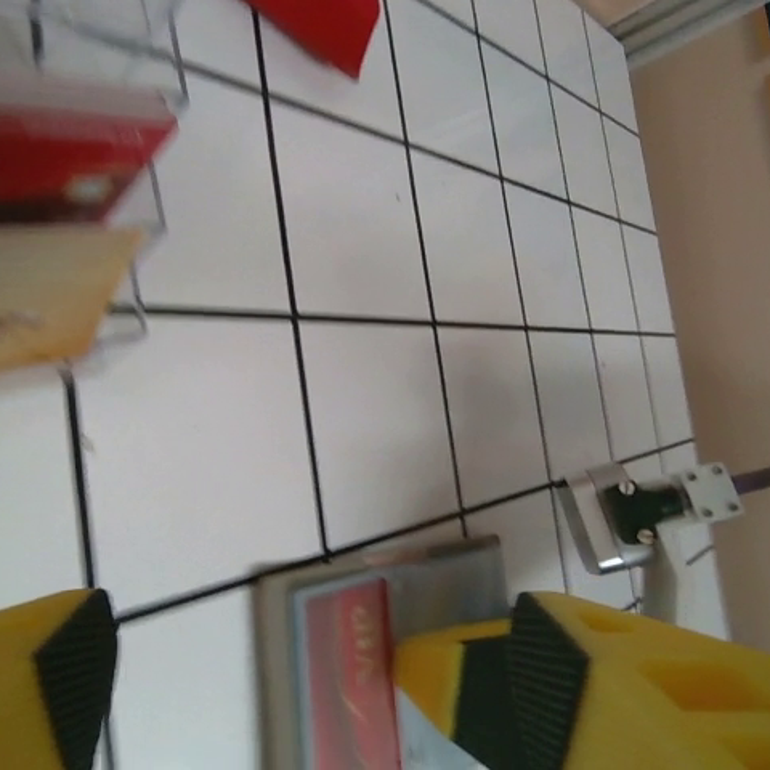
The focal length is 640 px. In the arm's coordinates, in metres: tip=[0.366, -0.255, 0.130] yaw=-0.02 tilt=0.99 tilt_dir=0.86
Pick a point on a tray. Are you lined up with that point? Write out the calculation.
Tray: at (154, 209)
Spot straight below the gripper: (14, 580)
Gap right in the image ≈ 0.035 m
Gap up in the image ≈ 0.127 m
Image right, in the arm's axes = (cos(yaw), sin(yaw)) = (cos(-0.02), sin(-0.02)) = (1.000, -0.020)
Image up, in the arm's axes = (-sin(yaw), cos(yaw)) = (0.020, 1.000)
Move = gap right × image right + gap up × image up = 0.035 × (1.000, -0.020) + 0.127 × (0.020, 1.000) = (0.038, 0.126) m
New position = tip + move = (0.366, -0.255) + (0.038, 0.126) = (0.404, -0.129) m
Distance to move = √(0.038² + 0.126²) = 0.132 m
Lined up (within 0.02 m)? 0.132 ≥ 0.02, so no
